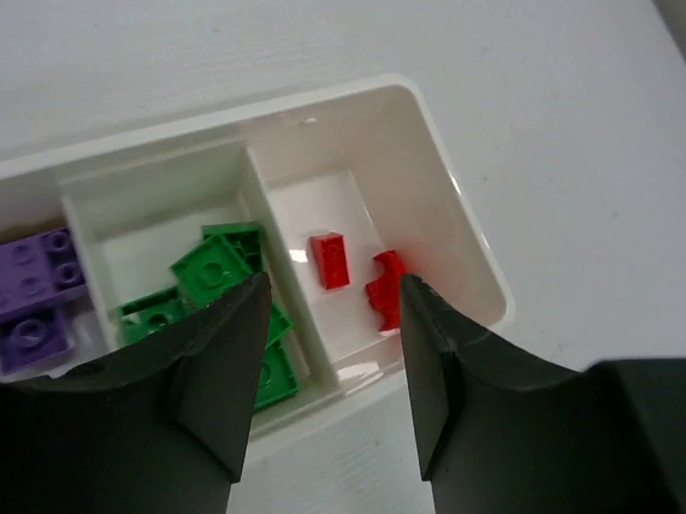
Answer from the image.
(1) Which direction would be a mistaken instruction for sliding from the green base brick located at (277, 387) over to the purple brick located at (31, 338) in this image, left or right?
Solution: right
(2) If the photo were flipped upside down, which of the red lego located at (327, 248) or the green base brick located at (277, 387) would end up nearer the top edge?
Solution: the green base brick
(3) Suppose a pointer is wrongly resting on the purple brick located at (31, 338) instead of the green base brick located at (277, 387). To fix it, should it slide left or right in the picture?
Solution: right
